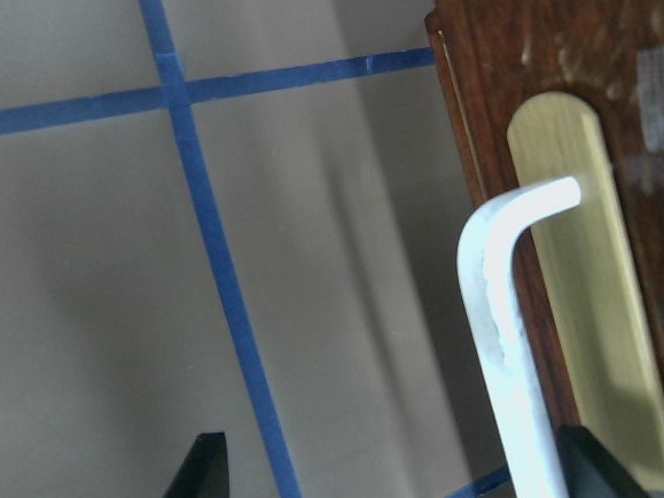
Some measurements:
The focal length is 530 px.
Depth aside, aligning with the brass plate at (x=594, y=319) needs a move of 6.2cm right and 3.7cm up.
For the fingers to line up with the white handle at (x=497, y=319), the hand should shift 2.6cm right.
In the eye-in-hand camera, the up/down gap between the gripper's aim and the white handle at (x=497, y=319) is 4.3cm up.
